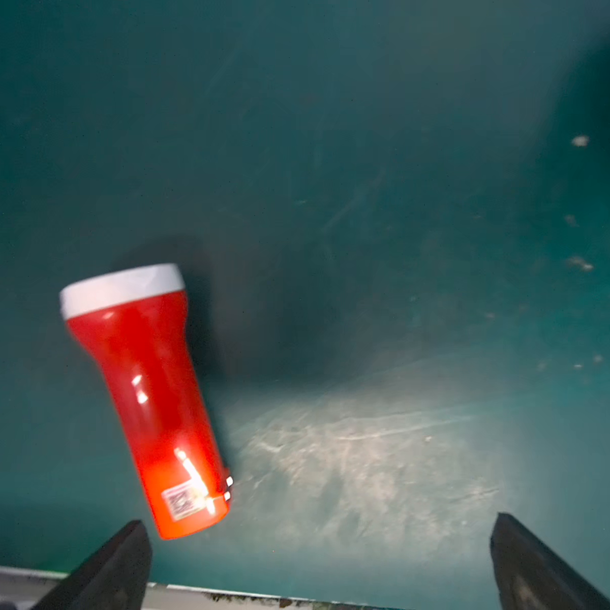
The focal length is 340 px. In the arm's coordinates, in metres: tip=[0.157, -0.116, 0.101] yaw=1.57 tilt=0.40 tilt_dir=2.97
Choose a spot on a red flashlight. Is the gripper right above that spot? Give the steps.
Red flashlight: pixel (125, 310)
Going straight down, the gripper lands at: (307, 402)
Offset right in the picture ≈ -0.074 m
Offset up in the picture ≈ 0.050 m
Picture right, in the arm's axes = (cos(yaw), sin(yaw)) = (cos(1.57), sin(1.57)) = (0.001, 1.000)
Picture up, in the arm's axes = (-sin(yaw), cos(yaw)) = (-1.000, 0.001)
Move = offset right × picture right + offset up × picture up = -0.074 × (0.001, 1.000) + 0.050 × (-1.000, 0.001) = (-0.050, -0.074) m
New position = tip + move = (0.157, -0.116) + (-0.050, -0.074) = (0.107, -0.190) m
Distance to move = √((-0.050)² + (-0.074)²) = 0.089 m
Lined up (within 0.02 m)? 0.089 ≥ 0.02, so no
